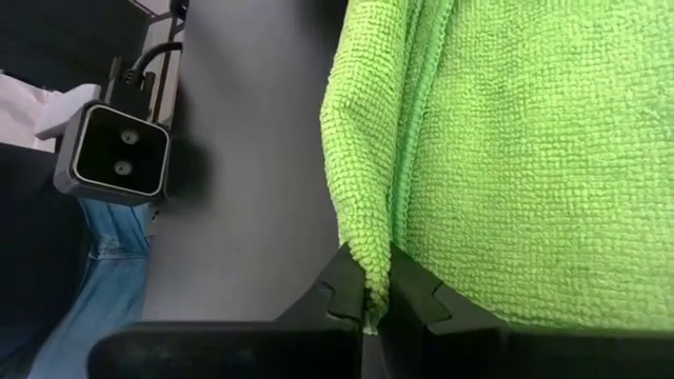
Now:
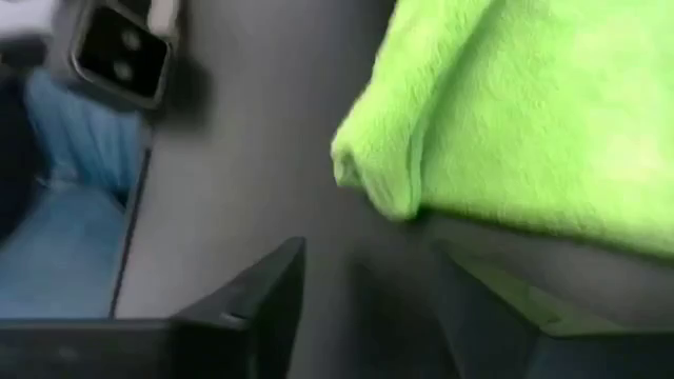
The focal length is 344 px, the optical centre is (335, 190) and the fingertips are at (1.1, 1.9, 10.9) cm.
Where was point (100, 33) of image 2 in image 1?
[99, 139]
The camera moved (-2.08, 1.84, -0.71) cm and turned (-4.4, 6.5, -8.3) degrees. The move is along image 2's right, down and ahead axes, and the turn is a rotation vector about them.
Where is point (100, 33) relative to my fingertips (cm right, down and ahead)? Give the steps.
In image 1: (99, 139)
Lens distortion: small
With the camera's turn undone = (99, 139) rotated by (4.4, -6.5, 8.3) degrees = (44, 65)
Shift in x = 44 - 100 = -56 px
Pixels from centre = 44 - 335 = -291 px
Depth = (focal length * move right - pixels from centre * move ahead) / shift = (344 * (-2.08) - (-291) * (-0.71)) / (-56) = (-715.52 - 206.61) / (-56) = -922.13 / (-56) = 16.5 cm
Right of the camera: about -11.4 cm
Down from the camera: about -7.7 cm
From the fingertips = (right, down, depth) - fingertips = (-11.4, -7.7, 16.5) - (1.1, 1.9, 10.9) = (-12.5, -9.6, 5.6) cm
Between the fingers? no
